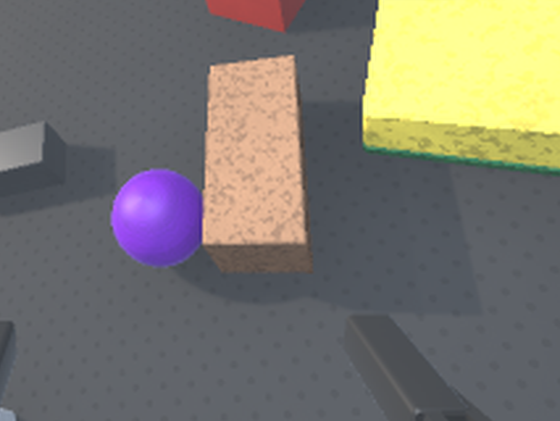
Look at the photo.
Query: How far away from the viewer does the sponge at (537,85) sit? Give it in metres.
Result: Approximately 0.217m.
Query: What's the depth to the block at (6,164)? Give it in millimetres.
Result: Approximately 240mm.
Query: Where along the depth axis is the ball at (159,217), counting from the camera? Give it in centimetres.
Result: Approximately 20.5cm.
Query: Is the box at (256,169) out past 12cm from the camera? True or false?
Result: True.
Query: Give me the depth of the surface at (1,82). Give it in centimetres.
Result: Approximately 29.8cm.
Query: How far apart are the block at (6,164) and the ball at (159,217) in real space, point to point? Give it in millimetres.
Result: Approximately 101mm.
